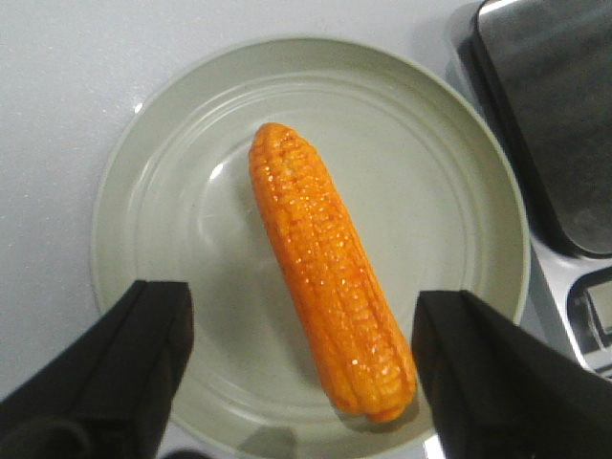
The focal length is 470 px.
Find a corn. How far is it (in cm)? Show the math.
Location: (361, 356)
Opposite edges: (278, 124), (385, 420)
Apparent size = sqrt((385 - 278)**2 + (420 - 124)**2) = 315 px
True size ~ 13.2 cm
Distance from the camera = focal length * true size / apparent size = 470 * 13.2 / 315 = 19.7 cm
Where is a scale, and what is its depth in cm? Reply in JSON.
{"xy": [534, 62], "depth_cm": 23.5}
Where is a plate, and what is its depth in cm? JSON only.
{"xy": [424, 177], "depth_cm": 24.5}
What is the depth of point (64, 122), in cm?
24.6
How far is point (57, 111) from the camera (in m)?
0.25
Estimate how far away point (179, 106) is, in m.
0.23
